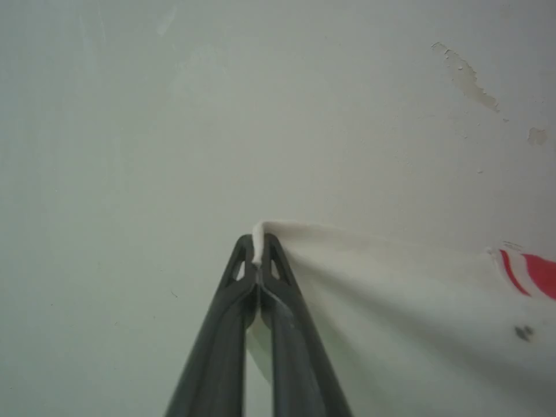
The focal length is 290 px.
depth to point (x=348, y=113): 0.34 metres.
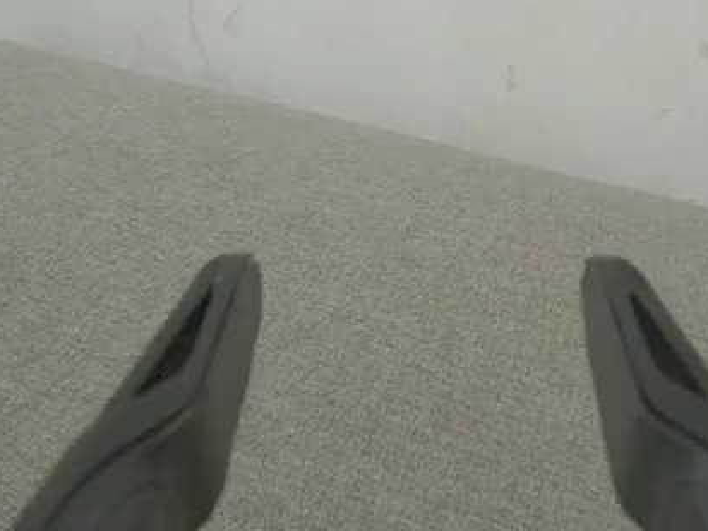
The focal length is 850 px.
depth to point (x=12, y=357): 0.31 metres.
